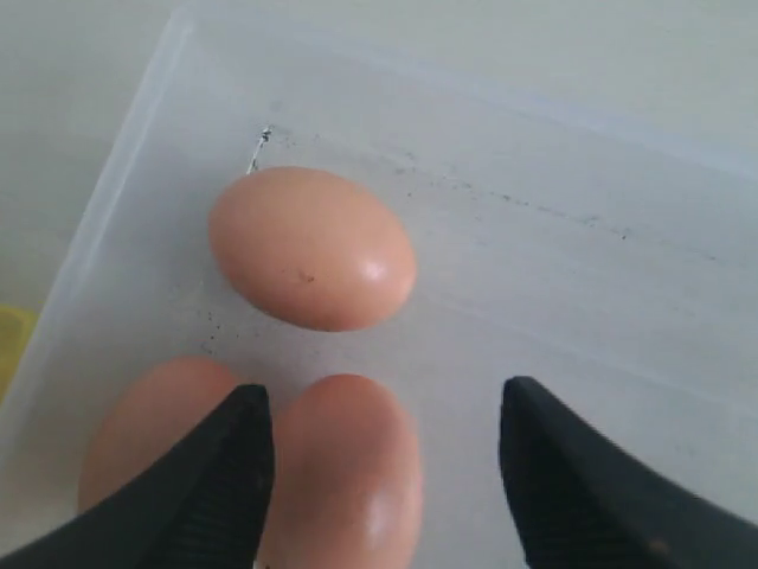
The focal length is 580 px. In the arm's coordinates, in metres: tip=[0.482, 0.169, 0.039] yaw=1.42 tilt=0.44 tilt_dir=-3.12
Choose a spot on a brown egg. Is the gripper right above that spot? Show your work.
Brown egg: at (303, 242)
Where the gripper would land: (388, 406)
Error right in the picture ≈ -0.022 m
Error up in the picture ≈ 0.039 m
Picture right, in the arm's axes = (cos(yaw), sin(yaw)) = (cos(1.42), sin(1.42)) = (0.150, 0.989)
Picture up, in the arm's axes = (-sin(yaw), cos(yaw)) = (-0.989, 0.150)
Move = error right × picture right + error up × picture up = -0.022 × (0.150, 0.989) + 0.039 × (-0.989, 0.150) = (-0.042, -0.016) m
New position = tip + move = (0.482, 0.169) + (-0.042, -0.016) = (0.440, 0.153) m
Length of the move = √((-0.042)² + (-0.016)²) = 0.045 m
Lined up (within 0.02 m)? 0.045 ≥ 0.02, so no
